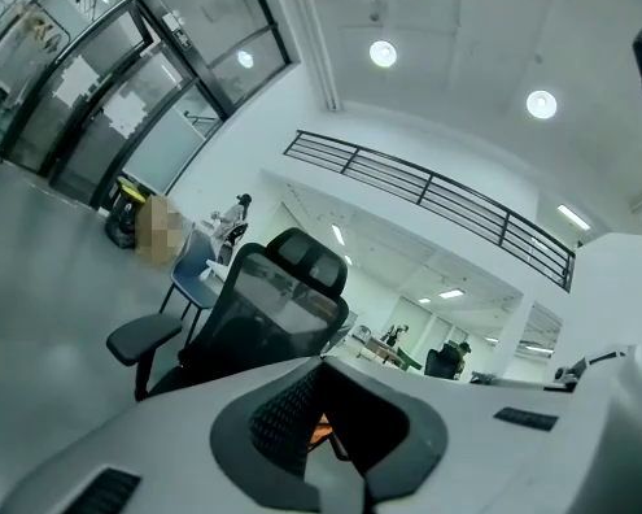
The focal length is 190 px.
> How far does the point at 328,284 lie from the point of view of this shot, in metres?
0.805 m
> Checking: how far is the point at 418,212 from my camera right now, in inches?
111.2 in
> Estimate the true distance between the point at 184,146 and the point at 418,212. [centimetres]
399.1 cm
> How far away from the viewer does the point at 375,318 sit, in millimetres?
6749 mm
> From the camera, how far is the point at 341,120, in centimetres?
408.7 cm
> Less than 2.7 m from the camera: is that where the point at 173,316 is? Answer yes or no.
yes
